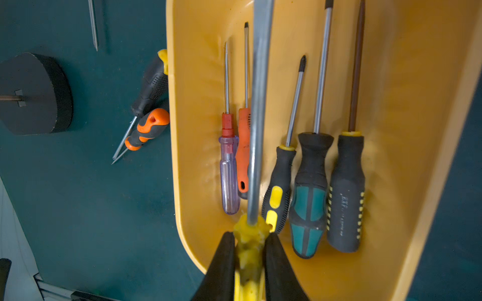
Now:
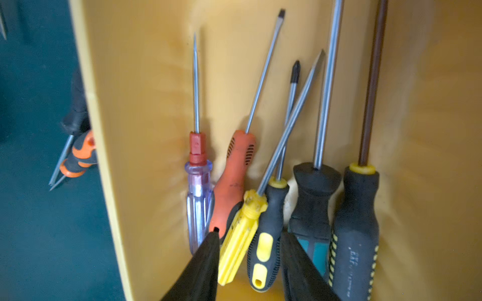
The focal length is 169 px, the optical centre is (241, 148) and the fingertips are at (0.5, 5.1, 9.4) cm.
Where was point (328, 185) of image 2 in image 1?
[323, 141]
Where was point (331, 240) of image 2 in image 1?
[327, 191]
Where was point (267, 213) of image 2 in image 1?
[278, 169]
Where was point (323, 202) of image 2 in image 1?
[320, 156]
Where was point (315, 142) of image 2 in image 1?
[314, 113]
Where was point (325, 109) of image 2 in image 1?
[321, 89]
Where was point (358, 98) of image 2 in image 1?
[347, 81]
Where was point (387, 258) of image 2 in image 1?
[375, 206]
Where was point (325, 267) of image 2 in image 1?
[323, 211]
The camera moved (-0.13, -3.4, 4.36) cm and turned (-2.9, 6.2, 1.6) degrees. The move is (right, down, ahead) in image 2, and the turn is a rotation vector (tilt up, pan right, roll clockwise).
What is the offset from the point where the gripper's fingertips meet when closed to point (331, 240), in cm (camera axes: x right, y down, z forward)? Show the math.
Match in image 1: (327, 191)
Lens distortion: small
Corrected for the turn = (327, 191) rotated by (2.9, -6.2, -1.6) degrees = (305, 178)
Shift in y = 178 - 240 = -62 px
Pixels from centre = 178 - 148 = 30 px
Depth = (focal length * move down - pixels from centre * move ahead) / shift = (169 * (-3.4) - 30 * 4.36) / (-62) = (-574.6 - 130.8) / (-62) = -705.4 / (-62) = 11.4 cm
Right of the camera: about 6.0 cm
Down from the camera: about 5.8 cm
Offset = (right, down, depth) - fingertips = (6.0, 5.8, 11.4) - (0.5, 5.1, 9.4) = (5.5, 0.7, 2.0) cm
Would closing now pinch that exact spot? no
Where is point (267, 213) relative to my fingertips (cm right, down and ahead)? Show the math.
Match in image 1: (278, 169)
Lens distortion: small
Corrected for the turn = (278, 169) rotated by (2.9, -6.2, -1.6) degrees = (260, 159)
Shift in y = 159 - 213 = -54 px
Pixels from centre = 159 - 148 = 11 px
Depth = (focal length * move down - pixels from centre * move ahead) / shift = (169 * (-3.4) - 11 * 4.36) / (-54) = (-574.6 - 47.96) / (-54) = -622.56 / (-54) = 11.5 cm
Right of the camera: about 1.7 cm
Down from the camera: about 4.1 cm
Offset = (right, down, depth) - fingertips = (1.7, 4.1, 11.5) - (0.5, 5.1, 9.4) = (1.2, -1.0, 2.1) cm
Would closing now pinch that exact spot? no
